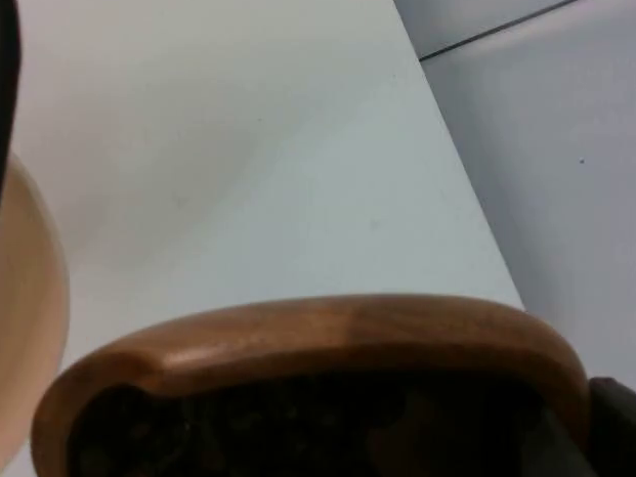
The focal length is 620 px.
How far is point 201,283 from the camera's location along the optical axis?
36.0 cm

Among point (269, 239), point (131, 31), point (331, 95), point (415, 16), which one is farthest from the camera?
point (415, 16)

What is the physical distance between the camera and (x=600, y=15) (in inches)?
15.54

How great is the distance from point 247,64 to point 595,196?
0.269 meters

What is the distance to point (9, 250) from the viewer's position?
29.7 centimetres

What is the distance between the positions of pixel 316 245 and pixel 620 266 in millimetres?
243

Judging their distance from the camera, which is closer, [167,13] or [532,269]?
[167,13]

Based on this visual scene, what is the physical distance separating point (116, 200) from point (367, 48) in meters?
0.218

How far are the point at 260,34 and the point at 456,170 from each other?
0.636ft

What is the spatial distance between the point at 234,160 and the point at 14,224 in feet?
0.426

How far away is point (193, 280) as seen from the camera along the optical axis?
1.173 feet

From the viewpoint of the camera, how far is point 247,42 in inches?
15.41

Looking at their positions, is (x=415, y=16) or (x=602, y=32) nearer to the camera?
(x=602, y=32)

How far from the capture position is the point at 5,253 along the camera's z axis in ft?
0.977

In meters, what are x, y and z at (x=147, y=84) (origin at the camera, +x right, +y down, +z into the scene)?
(-0.094, -0.085, 0.350)

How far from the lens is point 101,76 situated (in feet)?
1.100

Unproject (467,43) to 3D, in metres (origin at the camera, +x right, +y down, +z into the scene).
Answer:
(0.111, -0.145, 0.472)

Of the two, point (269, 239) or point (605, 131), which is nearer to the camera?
point (269, 239)

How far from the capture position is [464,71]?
48.6 centimetres

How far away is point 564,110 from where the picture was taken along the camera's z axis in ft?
1.462

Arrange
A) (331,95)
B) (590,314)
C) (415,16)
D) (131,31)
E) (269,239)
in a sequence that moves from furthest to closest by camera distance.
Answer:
(590,314)
(415,16)
(331,95)
(269,239)
(131,31)

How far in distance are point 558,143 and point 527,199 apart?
0.061 m

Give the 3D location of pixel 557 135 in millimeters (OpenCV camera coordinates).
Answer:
(174, -75, 461)
